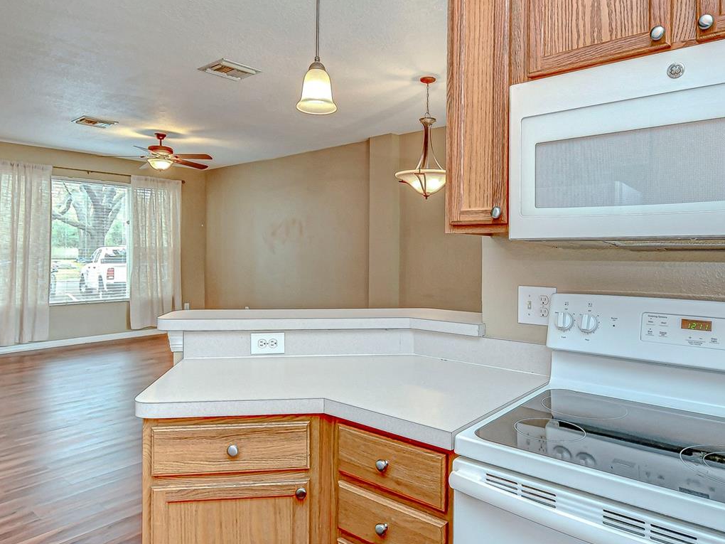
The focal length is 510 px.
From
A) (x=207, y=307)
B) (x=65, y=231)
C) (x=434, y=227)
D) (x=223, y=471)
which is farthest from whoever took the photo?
(x=207, y=307)

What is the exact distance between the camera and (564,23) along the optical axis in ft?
4.35

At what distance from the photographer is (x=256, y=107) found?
481 cm

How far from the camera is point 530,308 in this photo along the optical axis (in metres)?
1.71

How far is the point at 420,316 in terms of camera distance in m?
2.08

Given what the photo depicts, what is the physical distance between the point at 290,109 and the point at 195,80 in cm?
105

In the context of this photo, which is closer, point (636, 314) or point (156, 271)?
point (636, 314)

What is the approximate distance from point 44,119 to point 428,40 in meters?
4.11

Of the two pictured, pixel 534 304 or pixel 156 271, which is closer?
pixel 534 304

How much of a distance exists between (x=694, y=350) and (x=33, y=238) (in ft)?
23.9

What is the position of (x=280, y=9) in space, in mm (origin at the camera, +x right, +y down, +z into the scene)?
(-463, -1489, 2842)

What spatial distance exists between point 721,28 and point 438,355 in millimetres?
1315

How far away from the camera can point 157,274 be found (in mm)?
7782

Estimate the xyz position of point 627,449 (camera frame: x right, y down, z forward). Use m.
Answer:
(0.55, 0.36, 1.07)

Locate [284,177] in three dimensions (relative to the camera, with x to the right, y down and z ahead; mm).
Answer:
(-1103, -1363, 7304)

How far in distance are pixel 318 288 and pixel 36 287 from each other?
3.53 meters

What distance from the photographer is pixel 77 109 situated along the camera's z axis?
486cm

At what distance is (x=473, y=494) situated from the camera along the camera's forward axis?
1.10 metres

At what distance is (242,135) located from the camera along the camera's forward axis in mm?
5977

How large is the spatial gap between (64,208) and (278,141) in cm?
309

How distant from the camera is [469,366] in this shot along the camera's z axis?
183 cm

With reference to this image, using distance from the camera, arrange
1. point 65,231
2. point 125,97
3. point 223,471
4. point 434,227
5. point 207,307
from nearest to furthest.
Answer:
1. point 223,471
2. point 125,97
3. point 434,227
4. point 65,231
5. point 207,307

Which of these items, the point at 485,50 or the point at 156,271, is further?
the point at 156,271
